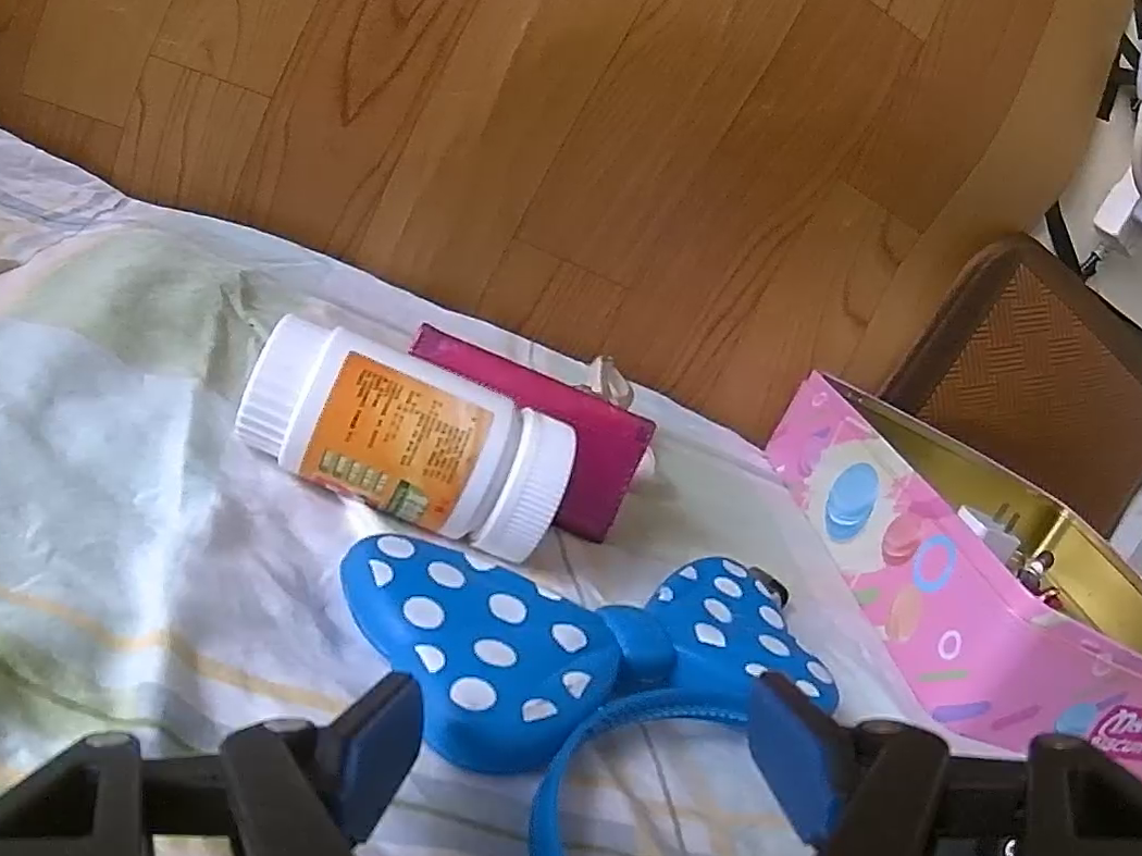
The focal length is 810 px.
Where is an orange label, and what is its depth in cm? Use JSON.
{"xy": [398, 444], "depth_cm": 24.2}
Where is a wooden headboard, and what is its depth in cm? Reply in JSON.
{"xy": [695, 90], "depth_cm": 46.4}
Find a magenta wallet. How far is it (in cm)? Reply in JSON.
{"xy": [610, 434], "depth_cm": 31.3}
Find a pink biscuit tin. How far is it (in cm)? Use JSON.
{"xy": [996, 665], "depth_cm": 31.3}
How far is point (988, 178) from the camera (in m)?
0.525
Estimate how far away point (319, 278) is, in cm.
43.5
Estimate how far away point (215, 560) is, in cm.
19.4
